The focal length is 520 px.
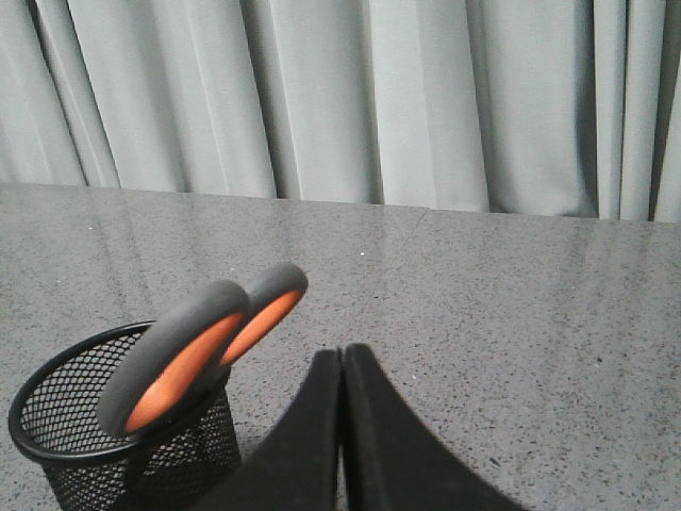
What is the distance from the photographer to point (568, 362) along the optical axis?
355 millimetres

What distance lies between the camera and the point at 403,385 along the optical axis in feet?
1.14

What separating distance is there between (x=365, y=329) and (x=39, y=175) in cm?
71.6

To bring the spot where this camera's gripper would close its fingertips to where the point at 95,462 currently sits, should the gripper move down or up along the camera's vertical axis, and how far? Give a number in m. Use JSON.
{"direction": "down", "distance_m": 0.044}

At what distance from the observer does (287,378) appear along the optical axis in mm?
363

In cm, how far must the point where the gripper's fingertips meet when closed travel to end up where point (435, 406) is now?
22.7

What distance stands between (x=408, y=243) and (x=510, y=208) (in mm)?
175

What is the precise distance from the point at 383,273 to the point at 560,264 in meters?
0.16

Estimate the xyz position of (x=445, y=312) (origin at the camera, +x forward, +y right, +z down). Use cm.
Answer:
(42.3, 8.2, 5.5)

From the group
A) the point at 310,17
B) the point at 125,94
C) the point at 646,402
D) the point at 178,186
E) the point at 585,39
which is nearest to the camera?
the point at 646,402

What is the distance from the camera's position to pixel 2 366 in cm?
40.4

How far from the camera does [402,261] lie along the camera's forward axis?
0.51 m

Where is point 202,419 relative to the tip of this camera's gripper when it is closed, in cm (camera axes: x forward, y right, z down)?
(9.4, -5.8, 3.9)

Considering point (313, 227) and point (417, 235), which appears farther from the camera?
point (313, 227)

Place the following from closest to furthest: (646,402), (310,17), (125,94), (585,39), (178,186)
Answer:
(646,402) < (585,39) < (310,17) < (125,94) < (178,186)

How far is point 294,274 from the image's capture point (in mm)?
184

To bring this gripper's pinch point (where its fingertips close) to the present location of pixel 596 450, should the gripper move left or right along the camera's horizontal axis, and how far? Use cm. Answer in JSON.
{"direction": "right", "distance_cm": 13.6}

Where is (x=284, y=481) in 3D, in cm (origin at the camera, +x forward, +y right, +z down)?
(6.6, -0.8, 3.0)

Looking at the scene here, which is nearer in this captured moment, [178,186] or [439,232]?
[439,232]

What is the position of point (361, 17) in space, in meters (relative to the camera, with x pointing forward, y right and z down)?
(0.615, 0.020, -0.266)

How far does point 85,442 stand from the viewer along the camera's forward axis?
259 millimetres

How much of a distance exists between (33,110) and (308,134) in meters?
0.45

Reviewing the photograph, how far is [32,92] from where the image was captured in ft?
2.55

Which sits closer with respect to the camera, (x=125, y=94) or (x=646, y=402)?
(x=646, y=402)

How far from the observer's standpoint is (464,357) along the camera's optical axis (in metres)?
0.37

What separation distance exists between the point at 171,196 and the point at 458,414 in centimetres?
57.7

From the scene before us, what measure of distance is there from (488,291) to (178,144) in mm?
529
